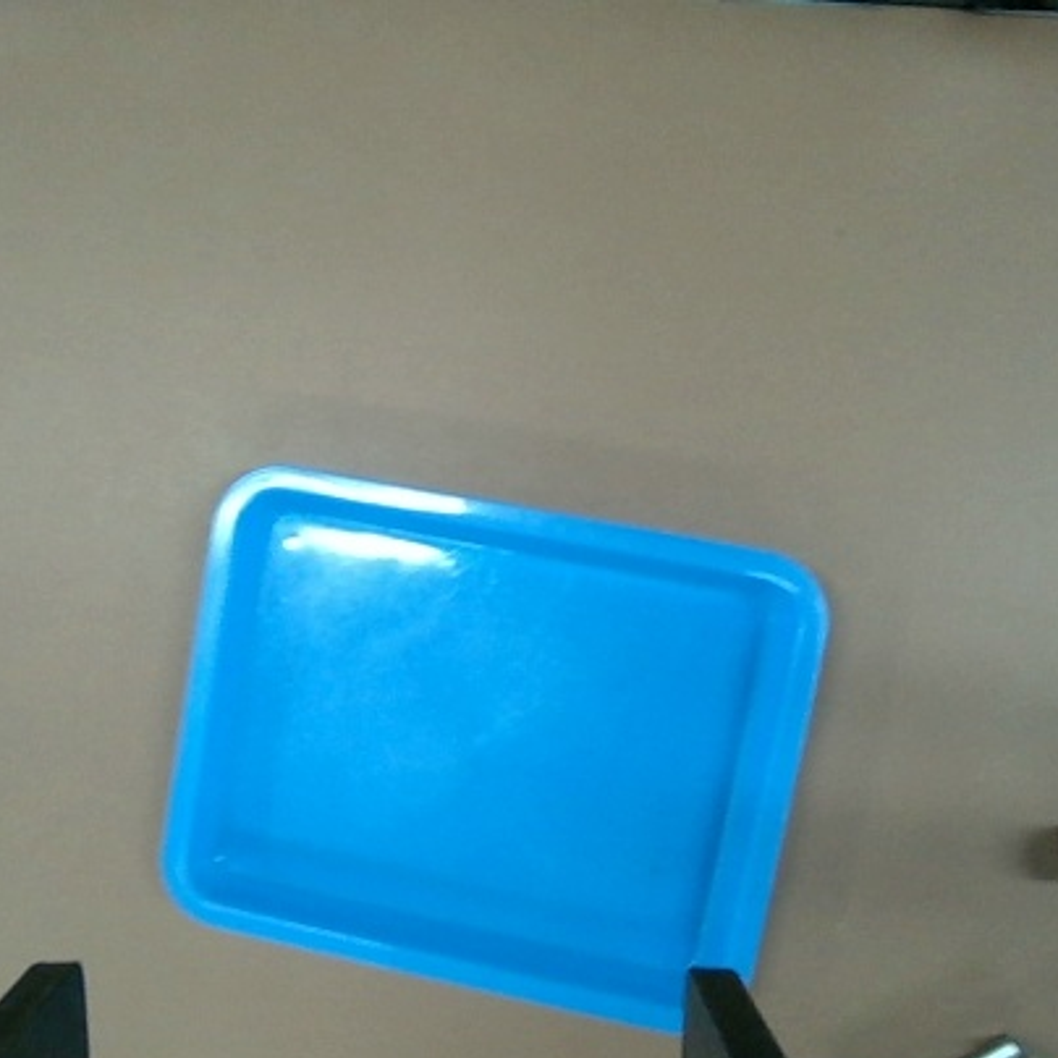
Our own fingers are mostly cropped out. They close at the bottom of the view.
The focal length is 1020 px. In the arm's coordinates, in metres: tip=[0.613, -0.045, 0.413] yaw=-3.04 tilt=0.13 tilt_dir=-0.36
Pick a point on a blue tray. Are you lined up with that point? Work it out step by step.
Blue tray: at (488, 747)
Spot straight below the gripper: (517, 725)
Offset right in the image ~ -0.017 m
Offset up in the image ~ -0.012 m
Image right, in the arm's axes = (cos(yaw), sin(yaw)) = (cos(-3.04), sin(-3.04)) = (-0.995, -0.101)
Image up, in the arm's axes = (-sin(yaw), cos(yaw)) = (0.101, -0.995)
Move = offset right * image right + offset up * image up = -0.017 * (-0.995, -0.101) + (-0.012) * (0.101, -0.995) = (0.016, 0.014) m
New position = tip + move = (0.613, -0.045) + (0.016, 0.014) = (0.629, -0.031) m
Distance to move = sqrt(0.016**2 + 0.014**2) = 0.021 m
Lined up (within 0.02 m)? 0.021 >= 0.02, so no
